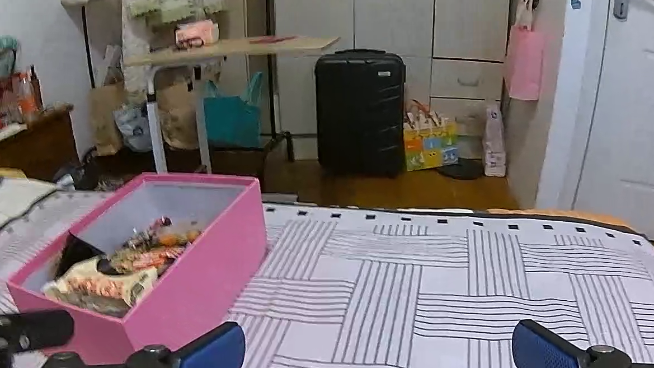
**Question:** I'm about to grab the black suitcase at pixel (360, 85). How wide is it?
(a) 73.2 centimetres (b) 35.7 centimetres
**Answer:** b

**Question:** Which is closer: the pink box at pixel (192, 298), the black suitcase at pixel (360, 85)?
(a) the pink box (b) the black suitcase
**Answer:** a

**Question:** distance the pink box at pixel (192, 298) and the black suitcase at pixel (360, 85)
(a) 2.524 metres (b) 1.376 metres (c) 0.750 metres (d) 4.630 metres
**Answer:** b

